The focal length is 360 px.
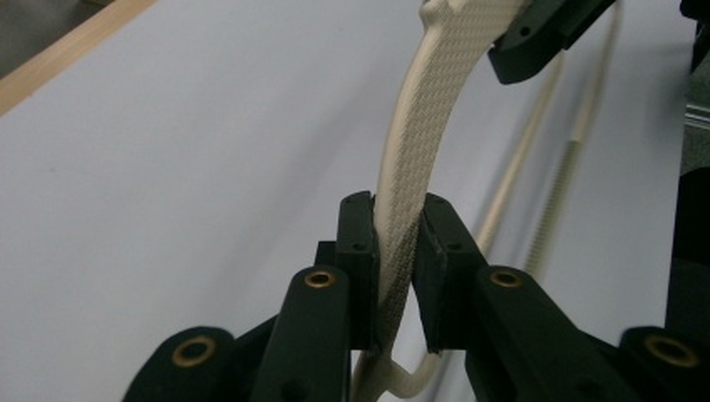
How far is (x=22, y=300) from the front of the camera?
22.0 centimetres

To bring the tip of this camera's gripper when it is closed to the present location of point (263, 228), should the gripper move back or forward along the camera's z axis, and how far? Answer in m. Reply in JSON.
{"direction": "forward", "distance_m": 0.118}

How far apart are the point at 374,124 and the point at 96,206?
20.6 cm

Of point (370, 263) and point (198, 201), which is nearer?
point (370, 263)

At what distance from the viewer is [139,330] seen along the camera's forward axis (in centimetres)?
20.4

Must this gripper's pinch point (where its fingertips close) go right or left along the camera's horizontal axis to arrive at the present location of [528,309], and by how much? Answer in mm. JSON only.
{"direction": "right", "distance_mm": 21}

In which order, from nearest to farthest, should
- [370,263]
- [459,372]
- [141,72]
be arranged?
[370,263] → [459,372] → [141,72]

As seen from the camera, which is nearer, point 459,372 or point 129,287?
point 459,372

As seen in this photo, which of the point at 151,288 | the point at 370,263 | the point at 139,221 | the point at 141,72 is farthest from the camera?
the point at 141,72

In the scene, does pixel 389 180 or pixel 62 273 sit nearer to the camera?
pixel 389 180

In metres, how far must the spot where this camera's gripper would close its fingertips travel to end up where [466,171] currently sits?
0.144

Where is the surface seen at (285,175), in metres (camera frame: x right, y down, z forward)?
(-0.049, -0.018, 0.253)

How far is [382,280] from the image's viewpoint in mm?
89

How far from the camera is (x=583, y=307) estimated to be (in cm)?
18.8

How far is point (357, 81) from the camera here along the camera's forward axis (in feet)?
0.976

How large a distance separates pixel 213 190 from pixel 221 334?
20.6 cm

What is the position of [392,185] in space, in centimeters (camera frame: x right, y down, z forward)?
(0.9, -0.4, 8.5)

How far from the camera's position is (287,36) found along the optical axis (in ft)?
1.114

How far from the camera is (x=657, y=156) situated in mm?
231

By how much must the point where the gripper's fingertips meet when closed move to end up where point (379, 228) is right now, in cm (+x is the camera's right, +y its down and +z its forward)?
(-0.4, -0.1, -2.5)

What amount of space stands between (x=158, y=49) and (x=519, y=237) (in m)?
0.358

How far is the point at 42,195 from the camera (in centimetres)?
26.3

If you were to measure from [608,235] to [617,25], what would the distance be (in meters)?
0.205

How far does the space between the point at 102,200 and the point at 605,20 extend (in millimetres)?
423

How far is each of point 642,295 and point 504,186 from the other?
9.0 centimetres

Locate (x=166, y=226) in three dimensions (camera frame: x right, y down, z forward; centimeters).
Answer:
(-12.5, 1.7, 23.9)

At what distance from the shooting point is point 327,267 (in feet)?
0.253
